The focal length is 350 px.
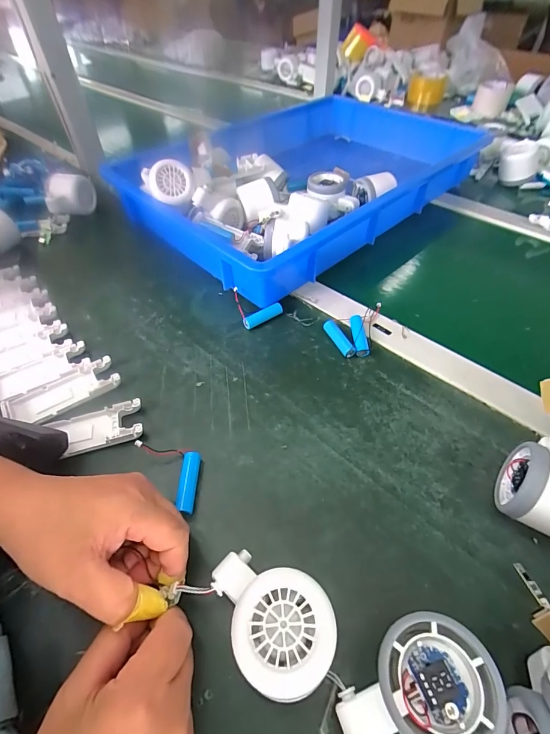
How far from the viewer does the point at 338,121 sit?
756 millimetres

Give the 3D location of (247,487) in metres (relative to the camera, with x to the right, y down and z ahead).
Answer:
(-0.023, 0.102, 0.295)

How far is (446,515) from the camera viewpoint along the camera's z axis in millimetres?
278

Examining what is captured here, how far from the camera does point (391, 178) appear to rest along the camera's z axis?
1.654 feet

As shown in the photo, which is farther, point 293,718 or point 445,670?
point 293,718

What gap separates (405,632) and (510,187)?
737 millimetres

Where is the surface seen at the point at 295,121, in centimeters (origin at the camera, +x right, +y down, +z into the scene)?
(4.2, -50.9, 71.9)

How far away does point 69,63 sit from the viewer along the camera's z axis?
57.3 cm

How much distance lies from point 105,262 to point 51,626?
440 millimetres

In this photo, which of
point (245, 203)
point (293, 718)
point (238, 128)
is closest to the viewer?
point (293, 718)

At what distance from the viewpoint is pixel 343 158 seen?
757 mm

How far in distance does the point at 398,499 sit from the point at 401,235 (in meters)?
0.42

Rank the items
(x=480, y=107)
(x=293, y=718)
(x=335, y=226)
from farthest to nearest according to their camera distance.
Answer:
(x=480, y=107), (x=335, y=226), (x=293, y=718)

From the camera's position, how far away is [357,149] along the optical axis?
2.467ft

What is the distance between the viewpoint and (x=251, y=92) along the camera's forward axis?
1.18m

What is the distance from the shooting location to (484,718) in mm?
166

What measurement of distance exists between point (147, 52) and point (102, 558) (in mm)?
1489

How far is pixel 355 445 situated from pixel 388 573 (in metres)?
0.10

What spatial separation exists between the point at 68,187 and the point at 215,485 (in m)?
0.54

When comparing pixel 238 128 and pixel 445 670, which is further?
pixel 238 128

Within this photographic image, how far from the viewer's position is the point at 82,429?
32.9 centimetres

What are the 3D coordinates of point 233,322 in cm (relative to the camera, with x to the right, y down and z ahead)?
(-4.9, -5.2, 41.2)

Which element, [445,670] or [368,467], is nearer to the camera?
[445,670]
